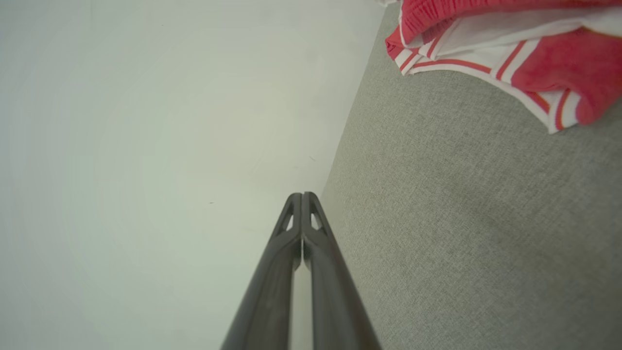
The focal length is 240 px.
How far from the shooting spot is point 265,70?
1.715 ft

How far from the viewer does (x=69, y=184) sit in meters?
0.535

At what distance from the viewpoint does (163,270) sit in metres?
0.657

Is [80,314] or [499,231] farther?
[80,314]

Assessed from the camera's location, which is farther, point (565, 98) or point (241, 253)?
point (241, 253)

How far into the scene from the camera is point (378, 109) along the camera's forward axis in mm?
315

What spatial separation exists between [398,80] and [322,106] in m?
0.311

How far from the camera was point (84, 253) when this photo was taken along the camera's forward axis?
618 millimetres

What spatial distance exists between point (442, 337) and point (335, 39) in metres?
0.559

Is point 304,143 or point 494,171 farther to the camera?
point 304,143

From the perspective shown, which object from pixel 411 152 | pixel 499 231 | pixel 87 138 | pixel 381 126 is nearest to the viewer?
pixel 499 231

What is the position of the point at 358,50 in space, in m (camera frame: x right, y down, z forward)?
(0.106, -0.319, 0.525)

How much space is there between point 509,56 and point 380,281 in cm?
20.4

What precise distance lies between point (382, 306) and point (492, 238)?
0.126 m

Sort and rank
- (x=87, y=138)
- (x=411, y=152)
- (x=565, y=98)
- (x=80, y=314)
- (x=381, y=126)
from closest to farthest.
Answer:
(x=565, y=98) → (x=411, y=152) → (x=381, y=126) → (x=87, y=138) → (x=80, y=314)

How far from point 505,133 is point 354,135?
262mm

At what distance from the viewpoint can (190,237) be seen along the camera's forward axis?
2.140 ft

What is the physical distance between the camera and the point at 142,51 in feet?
1.511

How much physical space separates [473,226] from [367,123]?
232 mm

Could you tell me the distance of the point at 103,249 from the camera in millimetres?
614

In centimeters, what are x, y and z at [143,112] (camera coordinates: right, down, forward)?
(-36.7, -17.7, 51.0)

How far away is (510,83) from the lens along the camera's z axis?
13.7 cm

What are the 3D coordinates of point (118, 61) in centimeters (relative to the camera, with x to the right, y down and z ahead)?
(-38.1, -26.1, 45.3)
